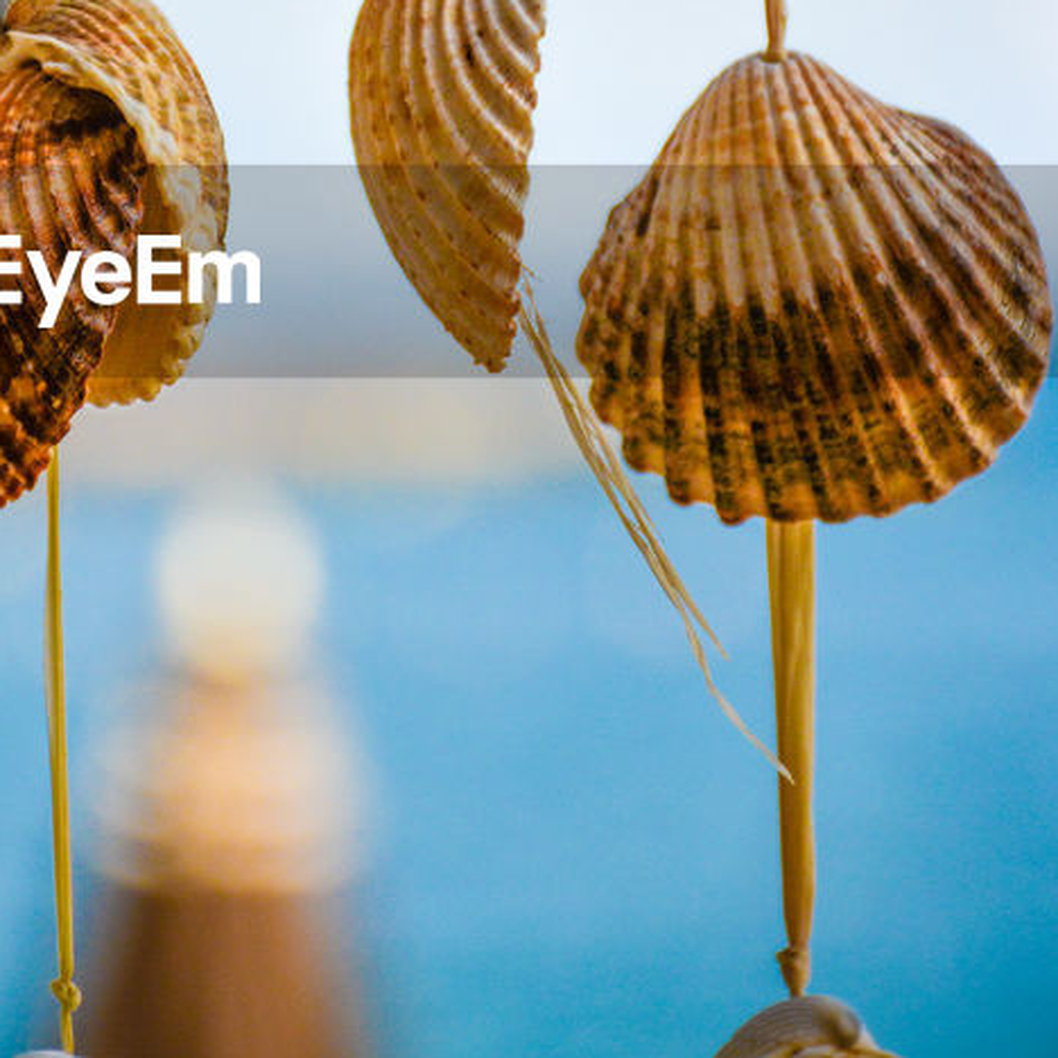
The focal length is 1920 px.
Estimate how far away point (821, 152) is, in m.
0.165
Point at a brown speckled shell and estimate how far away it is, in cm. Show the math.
Pixel: (812, 304)
Edges: (586, 285), (1047, 319)
Span in the image = √((1047 - 586)² + (319 - 285)²) = 462 px
Real span ≈ 4.0 cm
Depth = focal length × real span / span in the image = 1920 × 4.0 / 462 = 16.6 cm
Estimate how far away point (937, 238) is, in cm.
16.5
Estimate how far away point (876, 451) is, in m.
0.162
